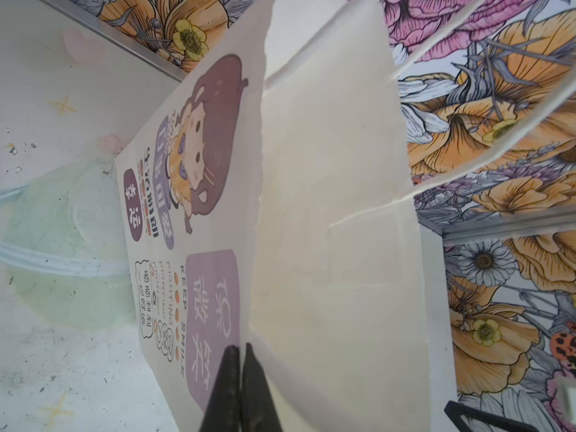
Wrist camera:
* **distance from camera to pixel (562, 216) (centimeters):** 72.9
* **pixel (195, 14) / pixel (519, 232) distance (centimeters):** 87.1
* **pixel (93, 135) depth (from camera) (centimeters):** 31.5
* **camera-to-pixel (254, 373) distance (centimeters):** 7.9
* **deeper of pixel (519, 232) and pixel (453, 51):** pixel (519, 232)
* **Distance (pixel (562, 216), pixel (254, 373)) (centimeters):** 89.3
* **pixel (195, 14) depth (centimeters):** 36.0
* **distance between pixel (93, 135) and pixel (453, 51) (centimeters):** 49.0
